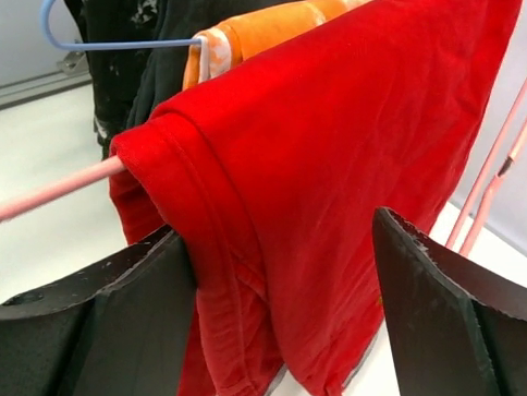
The lateral offset of the red trousers seen at (354, 146) from the gripper fingertips is 0.03 m right.
The orange trousers seen at (277, 20) appears at a camera distance of 0.35 m.
From the hand's current position, the orange trousers seen at (277, 20) is to the left.
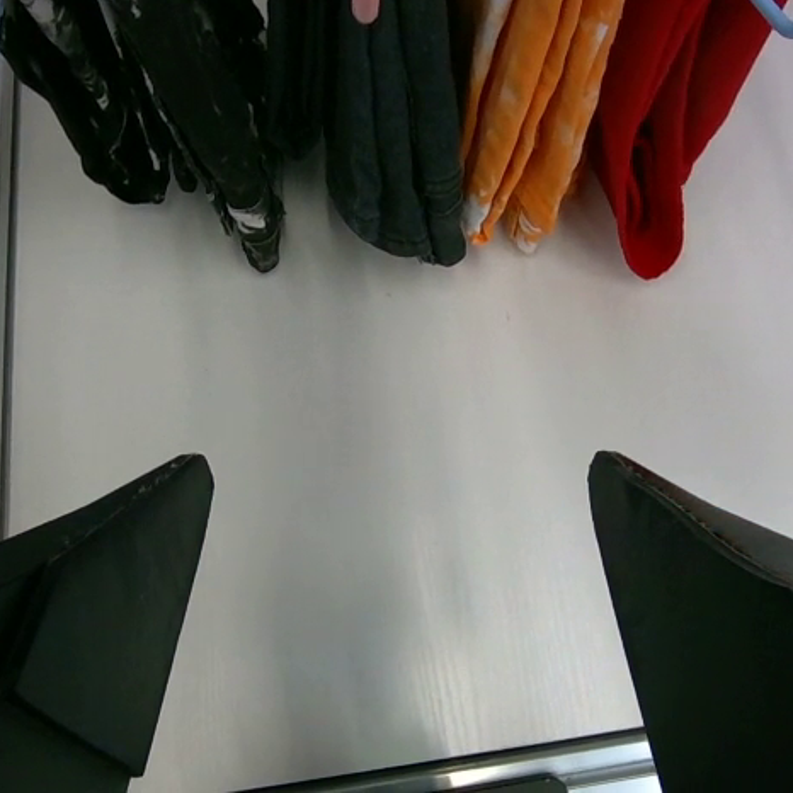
The lateral offset of the orange trousers seen at (557, 97) from the gripper fingertips is 0.08 m right.
The orange trousers seen at (557, 97) appears at a camera distance of 0.32 m.
